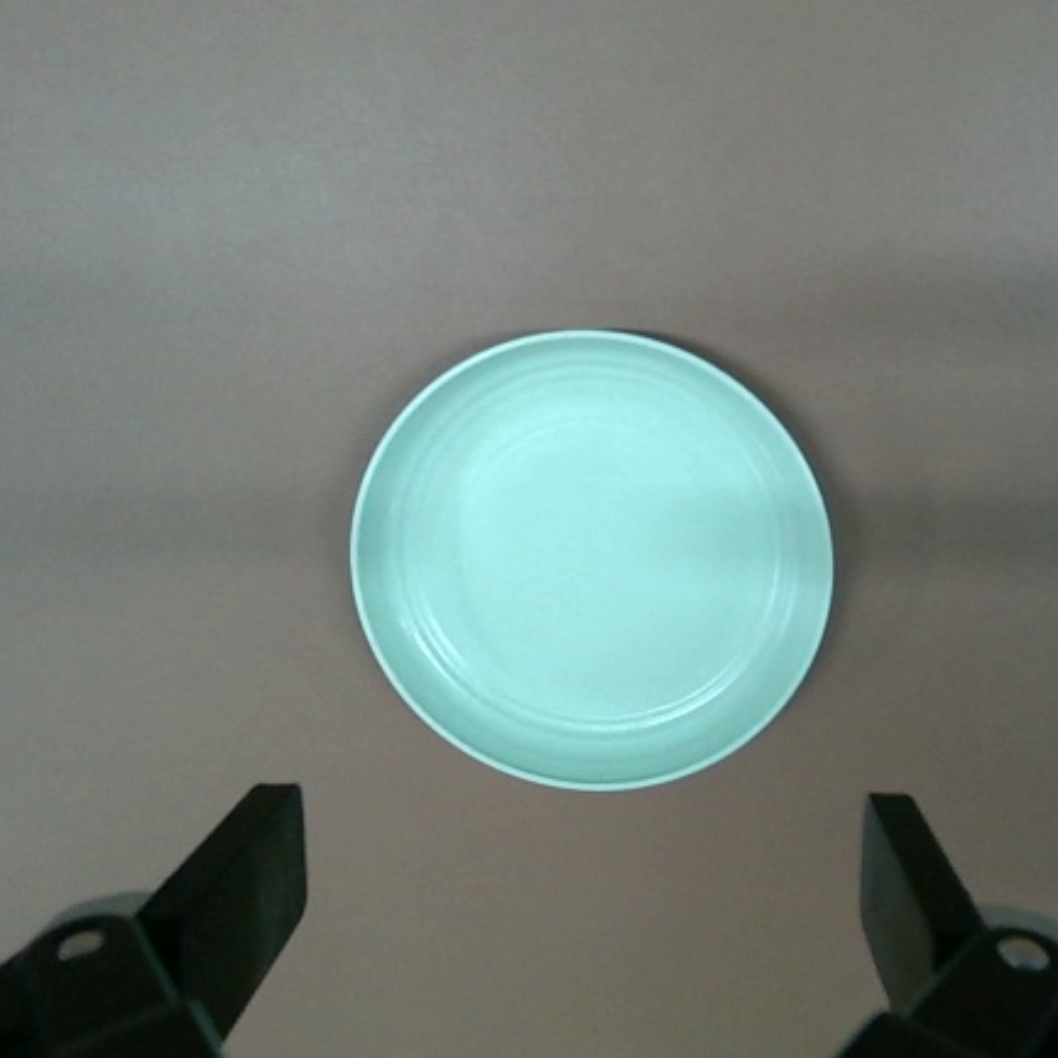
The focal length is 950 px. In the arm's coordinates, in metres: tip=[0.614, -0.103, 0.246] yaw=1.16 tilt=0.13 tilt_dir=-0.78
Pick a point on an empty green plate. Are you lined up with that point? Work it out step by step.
Empty green plate: at (591, 557)
Spot straight below the gripper: (646, 506)
Gap right in the image ~ -0.024 m
Gap up in the image ~ -0.022 m
Image right, in the arm's axes = (cos(yaw), sin(yaw)) = (cos(1.16), sin(1.16)) = (0.399, 0.917)
Image up, in the arm's axes = (-sin(yaw), cos(yaw)) = (-0.917, 0.399)
Move = gap right * image right + gap up * image up = -0.024 * (0.399, 0.917) + (-0.022) * (-0.917, 0.399) = (0.011, -0.031) m
Goal = tip + move = (0.614, -0.103) + (0.011, -0.031) = (0.625, -0.134) m
Length of the move = sqrt(0.011**2 + (-0.031)**2) = 0.033 m
Lined up (within 0.02 m)? 0.033 >= 0.02, so no
